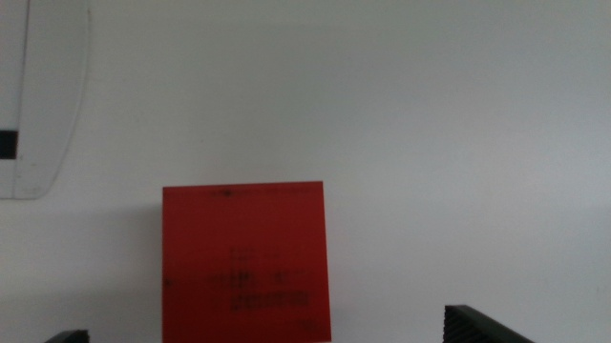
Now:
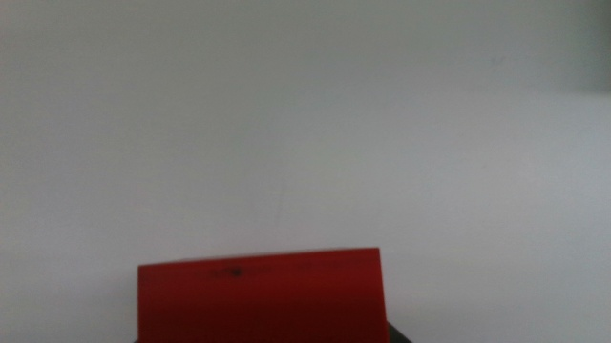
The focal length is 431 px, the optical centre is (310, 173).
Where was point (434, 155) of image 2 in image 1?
out of view
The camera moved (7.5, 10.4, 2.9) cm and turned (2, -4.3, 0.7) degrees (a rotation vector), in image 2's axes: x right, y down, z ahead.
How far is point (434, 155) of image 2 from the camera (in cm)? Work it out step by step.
In image 1: out of view, so can't triangulate
Depth ~ 13.9 cm
